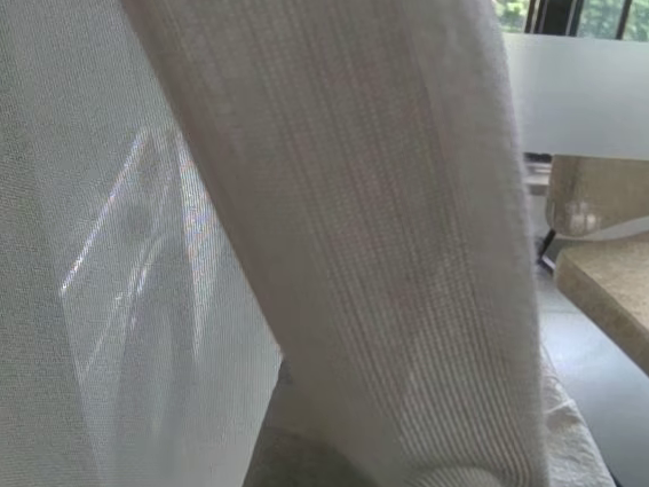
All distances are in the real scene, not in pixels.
The Euclidean distance from the spot at <562, 1> to the spot at <623, 321> measures 0.89 m.
In this image, the depth of the spot at <623, 321> is roughly 1.51 m.
The distance from the camera to the spot at <580, 7> comes out to 1.93 m.
From the look of it, the spot at <606, 181> is 1.63 m from the camera.
The camera sees the spot at <9, 211> at a depth of 0.44 m.
In the real scene, the spot at <580, 7> and the spot at <606, 181> are separated by 0.57 m, point to point.
The camera is separated from the spot at <610, 411> by 1.76 m.
Between the spot at <639, 486> and the spot at <562, 1>, the lens is nearest to the spot at <639, 486>.
